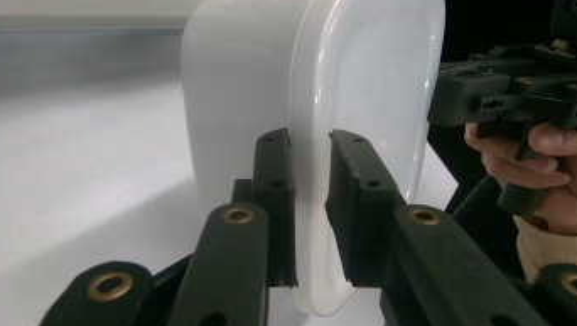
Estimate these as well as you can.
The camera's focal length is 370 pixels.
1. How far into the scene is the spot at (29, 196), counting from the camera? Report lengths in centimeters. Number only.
17.4
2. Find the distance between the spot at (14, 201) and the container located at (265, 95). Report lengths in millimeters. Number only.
133
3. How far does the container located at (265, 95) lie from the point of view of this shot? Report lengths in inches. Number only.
5.2
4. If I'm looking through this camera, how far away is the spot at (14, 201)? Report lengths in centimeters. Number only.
16.9
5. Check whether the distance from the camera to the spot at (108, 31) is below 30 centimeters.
Yes
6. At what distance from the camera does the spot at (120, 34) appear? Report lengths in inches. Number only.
10.2
